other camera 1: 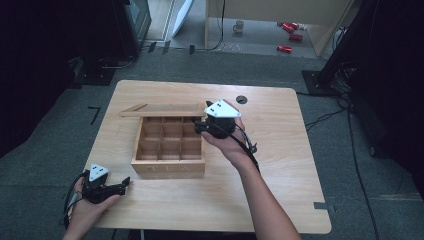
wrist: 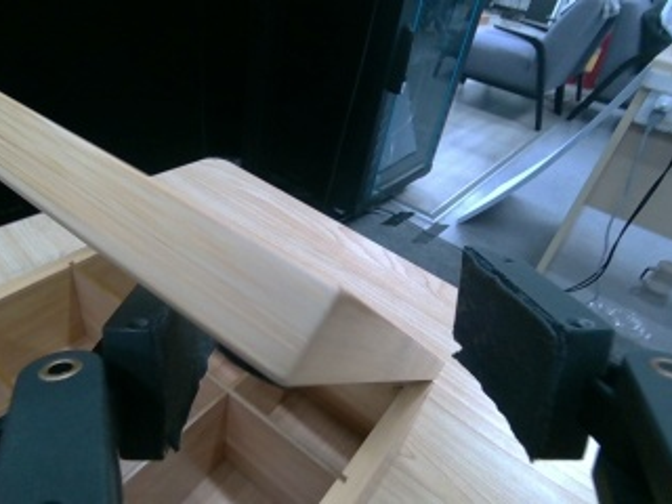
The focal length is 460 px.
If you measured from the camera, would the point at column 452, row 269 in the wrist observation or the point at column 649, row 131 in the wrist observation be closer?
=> point at column 649, row 131 in the wrist observation
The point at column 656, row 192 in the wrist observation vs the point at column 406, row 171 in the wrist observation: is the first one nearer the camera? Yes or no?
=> yes
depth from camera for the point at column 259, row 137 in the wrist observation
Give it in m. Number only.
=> 1.57
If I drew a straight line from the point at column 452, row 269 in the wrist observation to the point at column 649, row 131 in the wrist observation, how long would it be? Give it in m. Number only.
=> 0.68
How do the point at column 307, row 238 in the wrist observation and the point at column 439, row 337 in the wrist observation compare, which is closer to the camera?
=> point at column 439, row 337 in the wrist observation
